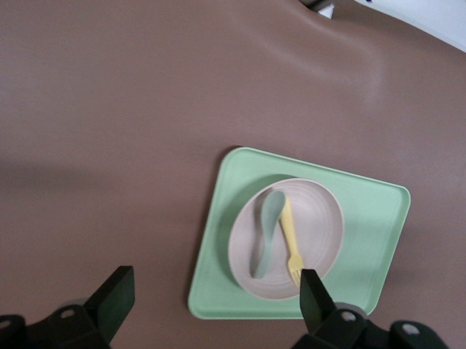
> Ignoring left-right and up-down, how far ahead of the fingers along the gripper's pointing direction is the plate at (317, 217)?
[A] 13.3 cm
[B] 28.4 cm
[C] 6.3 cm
[B]
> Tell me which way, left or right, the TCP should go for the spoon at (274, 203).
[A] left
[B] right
[B]
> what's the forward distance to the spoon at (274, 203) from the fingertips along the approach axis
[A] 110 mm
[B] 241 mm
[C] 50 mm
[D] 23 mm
[B]
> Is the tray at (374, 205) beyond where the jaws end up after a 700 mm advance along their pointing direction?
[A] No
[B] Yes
[A]
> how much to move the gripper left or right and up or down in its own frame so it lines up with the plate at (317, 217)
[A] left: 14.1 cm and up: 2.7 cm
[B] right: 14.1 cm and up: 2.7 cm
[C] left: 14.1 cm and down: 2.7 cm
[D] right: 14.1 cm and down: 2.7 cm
[D]
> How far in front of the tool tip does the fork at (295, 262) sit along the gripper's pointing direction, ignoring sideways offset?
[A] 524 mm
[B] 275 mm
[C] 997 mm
[B]
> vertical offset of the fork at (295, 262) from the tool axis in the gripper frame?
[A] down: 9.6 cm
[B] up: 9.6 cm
[A]
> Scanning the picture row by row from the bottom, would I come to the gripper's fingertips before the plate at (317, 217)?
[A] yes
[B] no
[A]
